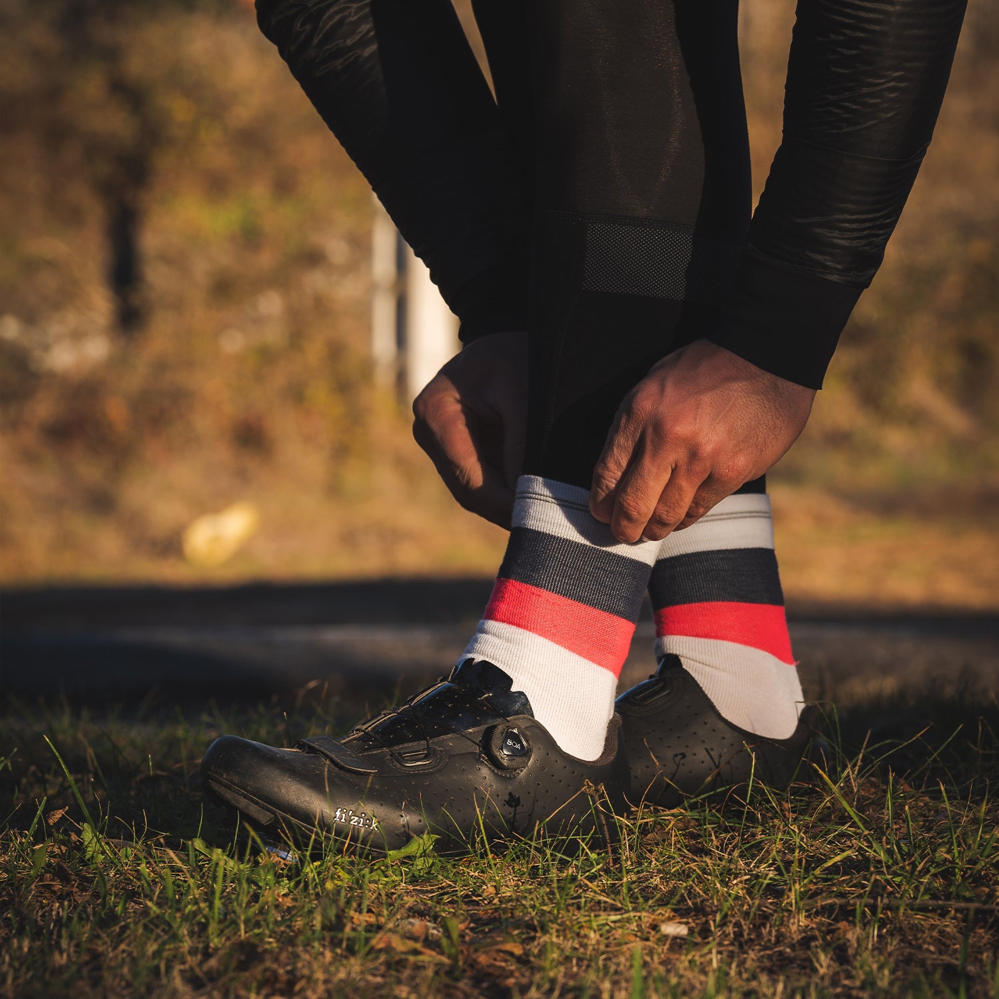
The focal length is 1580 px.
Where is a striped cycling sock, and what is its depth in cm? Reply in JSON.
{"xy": [563, 611], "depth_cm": 105.7}
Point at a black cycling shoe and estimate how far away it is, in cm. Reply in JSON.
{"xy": [429, 773], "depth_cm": 101.3}
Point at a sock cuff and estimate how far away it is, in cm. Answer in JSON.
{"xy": [571, 517], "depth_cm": 106.3}
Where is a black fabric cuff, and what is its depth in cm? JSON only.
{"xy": [783, 319], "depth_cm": 99.0}
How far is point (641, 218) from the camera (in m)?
1.074
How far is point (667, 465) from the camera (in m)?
0.989
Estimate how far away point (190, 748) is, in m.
1.339
